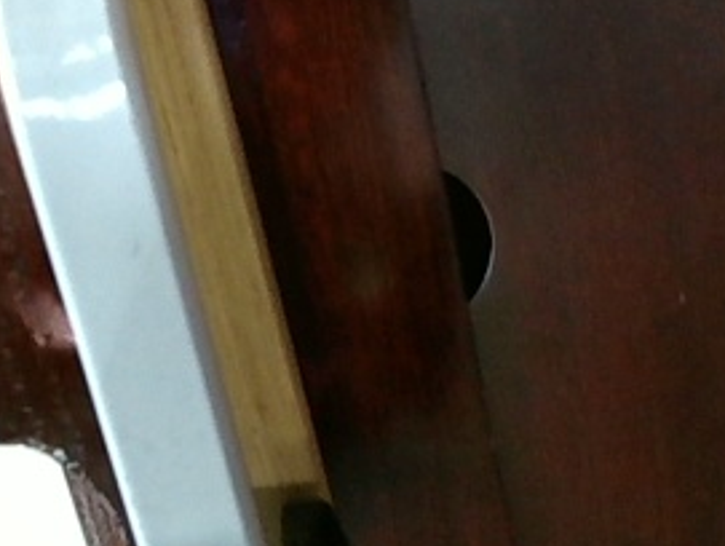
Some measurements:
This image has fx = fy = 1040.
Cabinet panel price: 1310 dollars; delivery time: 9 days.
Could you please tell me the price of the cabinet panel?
1310 dollars

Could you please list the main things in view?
There is a pale, glossy bar, a yellowish-tan strip beside it, dark reddish-brown panels, a dark rounded opening and a small black item at the bottom edge.

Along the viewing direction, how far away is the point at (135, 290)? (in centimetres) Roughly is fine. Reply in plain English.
The depth is 11 centimeters.

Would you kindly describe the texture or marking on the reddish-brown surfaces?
They have a faint, streaky pattern that looks like wood grain.

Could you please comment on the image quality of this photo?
The photo is rather soft and blurry, with dim areas and a blown-out bright patch at the lower left.

